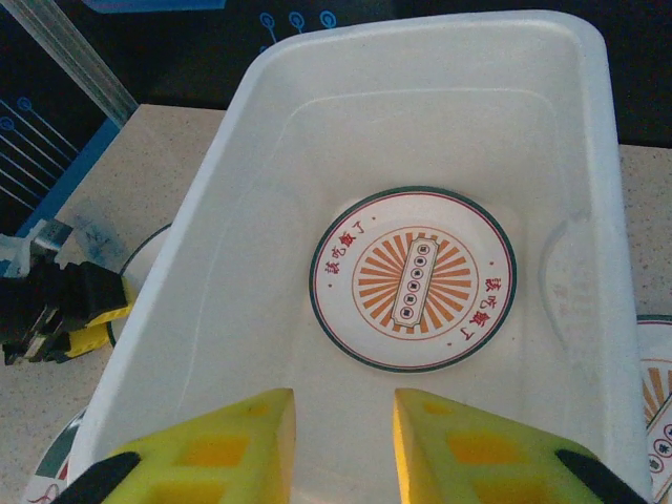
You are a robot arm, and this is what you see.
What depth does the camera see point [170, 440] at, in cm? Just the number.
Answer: 6.7
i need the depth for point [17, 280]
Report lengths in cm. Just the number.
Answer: 33.8
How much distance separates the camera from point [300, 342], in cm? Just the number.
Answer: 37.1
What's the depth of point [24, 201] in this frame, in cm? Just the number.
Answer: 58.3
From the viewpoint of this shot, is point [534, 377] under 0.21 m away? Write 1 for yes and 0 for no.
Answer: 0
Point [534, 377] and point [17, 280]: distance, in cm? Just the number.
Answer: 41.4
